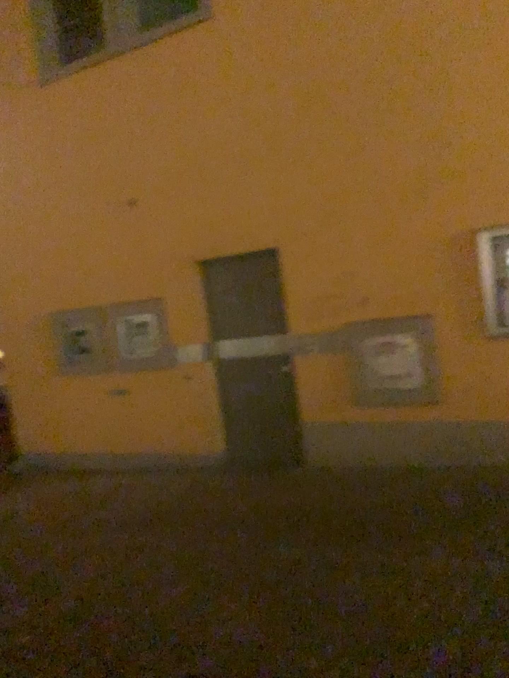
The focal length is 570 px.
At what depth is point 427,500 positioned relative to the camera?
3990mm

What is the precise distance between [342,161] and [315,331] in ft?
4.70

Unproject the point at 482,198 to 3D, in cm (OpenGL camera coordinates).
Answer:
(170, 99, -426)

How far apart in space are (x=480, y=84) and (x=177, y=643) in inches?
162

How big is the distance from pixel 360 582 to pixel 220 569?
88cm

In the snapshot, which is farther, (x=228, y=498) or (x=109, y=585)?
(x=228, y=498)

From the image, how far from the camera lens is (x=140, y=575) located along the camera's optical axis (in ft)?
11.6

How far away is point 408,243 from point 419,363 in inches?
37.5

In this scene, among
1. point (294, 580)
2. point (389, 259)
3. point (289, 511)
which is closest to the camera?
point (294, 580)

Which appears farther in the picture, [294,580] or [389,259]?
[389,259]

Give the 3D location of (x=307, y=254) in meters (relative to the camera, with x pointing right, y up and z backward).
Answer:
(0.47, 0.67, -4.95)

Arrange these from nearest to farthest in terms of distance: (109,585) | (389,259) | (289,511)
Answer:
(109,585) → (289,511) → (389,259)

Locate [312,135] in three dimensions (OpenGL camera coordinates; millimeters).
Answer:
(497, 1644, -4793)

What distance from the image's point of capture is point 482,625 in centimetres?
255

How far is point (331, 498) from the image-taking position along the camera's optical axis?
4348 millimetres

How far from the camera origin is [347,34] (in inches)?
180

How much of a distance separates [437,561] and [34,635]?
218 centimetres

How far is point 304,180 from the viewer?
192 inches

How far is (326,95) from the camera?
185 inches

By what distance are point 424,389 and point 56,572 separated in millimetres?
3013

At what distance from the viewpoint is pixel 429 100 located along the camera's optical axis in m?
4.34

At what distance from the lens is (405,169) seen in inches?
176
